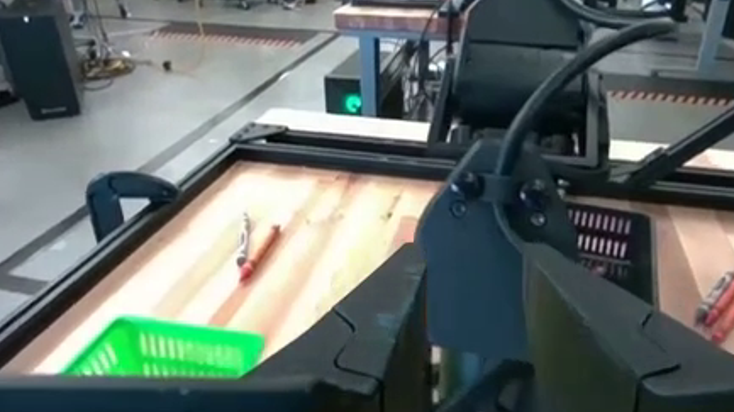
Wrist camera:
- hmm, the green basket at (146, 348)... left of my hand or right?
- From what I can see, left.
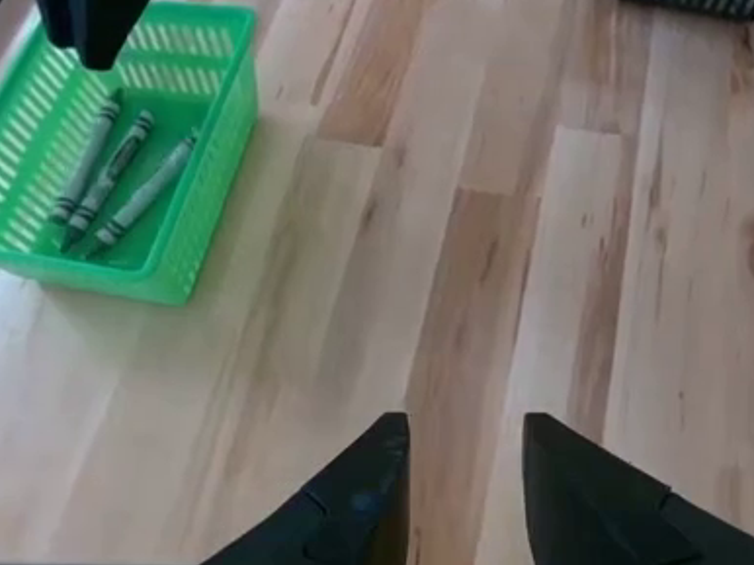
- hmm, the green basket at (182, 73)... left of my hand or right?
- From what I can see, left.
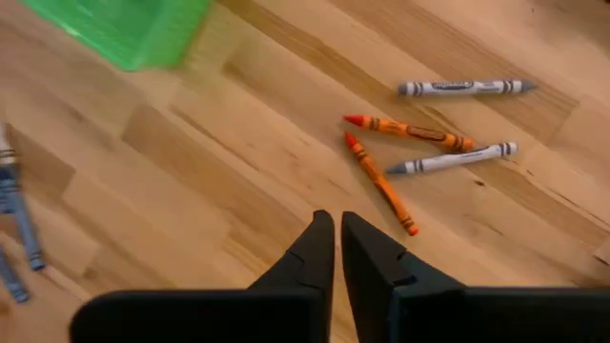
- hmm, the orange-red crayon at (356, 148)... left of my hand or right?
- From what I can see, right.
